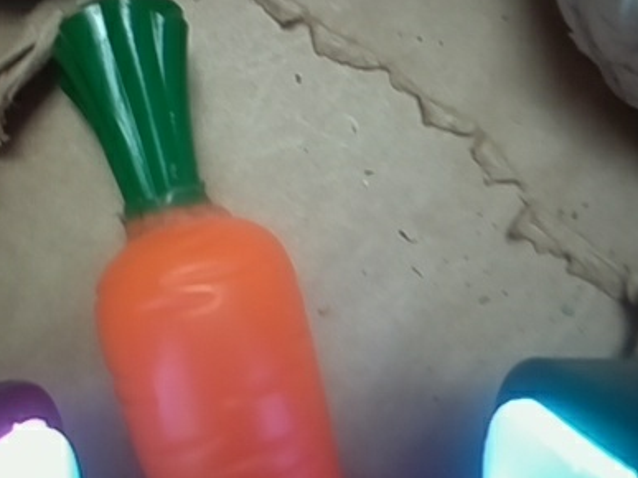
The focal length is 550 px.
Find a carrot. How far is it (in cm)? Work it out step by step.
Position in the image: (203, 333)
Edge pixels: (99, 339), (299, 289)
Span in the image = √((299 - 99)² + (339 - 289)²) = 206 px
Real span ≈ 2.8 cm
Depth = focal length × real span / span in the image = 550 × 2.8 / 206 = 7.5 cm
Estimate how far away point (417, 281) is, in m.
0.089
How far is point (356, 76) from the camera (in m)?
0.091
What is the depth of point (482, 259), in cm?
8.8
